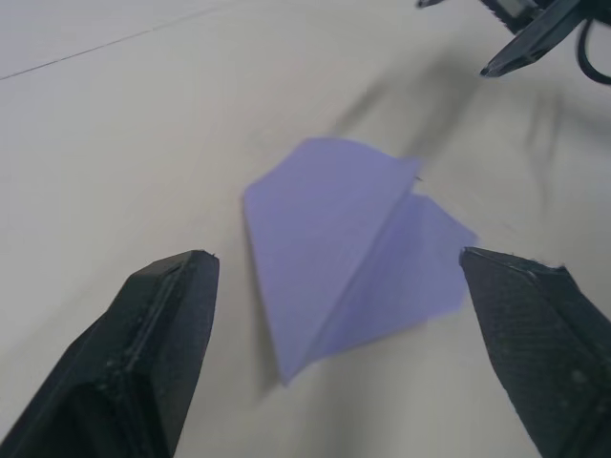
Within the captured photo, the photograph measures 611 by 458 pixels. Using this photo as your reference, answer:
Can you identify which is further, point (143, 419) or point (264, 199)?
point (264, 199)

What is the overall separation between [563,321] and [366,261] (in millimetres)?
122

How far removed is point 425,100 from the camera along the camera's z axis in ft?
0.973

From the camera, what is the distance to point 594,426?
57 mm

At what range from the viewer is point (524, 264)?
0.078 metres

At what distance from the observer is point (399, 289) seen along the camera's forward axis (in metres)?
0.176

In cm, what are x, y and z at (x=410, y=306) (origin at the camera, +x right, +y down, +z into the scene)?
(4.7, 3.6, 17.1)

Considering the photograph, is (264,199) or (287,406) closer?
(287,406)

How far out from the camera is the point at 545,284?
2.75 inches

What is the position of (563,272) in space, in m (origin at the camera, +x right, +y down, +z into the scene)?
(0.052, 0.009, 0.075)

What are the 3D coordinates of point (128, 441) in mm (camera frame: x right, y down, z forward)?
(-27, 33, 57)

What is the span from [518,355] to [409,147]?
198 millimetres

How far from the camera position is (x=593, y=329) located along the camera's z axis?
2.37 inches

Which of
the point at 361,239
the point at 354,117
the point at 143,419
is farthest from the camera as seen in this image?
the point at 354,117

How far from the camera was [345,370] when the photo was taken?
15.1 centimetres

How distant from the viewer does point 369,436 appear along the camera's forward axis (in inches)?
5.34

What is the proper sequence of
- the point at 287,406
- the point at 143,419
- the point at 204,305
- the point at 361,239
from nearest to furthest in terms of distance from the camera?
the point at 143,419
the point at 204,305
the point at 287,406
the point at 361,239

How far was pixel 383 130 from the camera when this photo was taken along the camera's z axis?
26.3 centimetres

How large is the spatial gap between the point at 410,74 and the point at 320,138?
13.2 cm

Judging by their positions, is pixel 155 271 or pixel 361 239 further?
pixel 361 239

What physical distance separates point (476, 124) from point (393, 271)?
0.168 metres

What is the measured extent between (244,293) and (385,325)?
0.063m

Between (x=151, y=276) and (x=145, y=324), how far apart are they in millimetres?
14
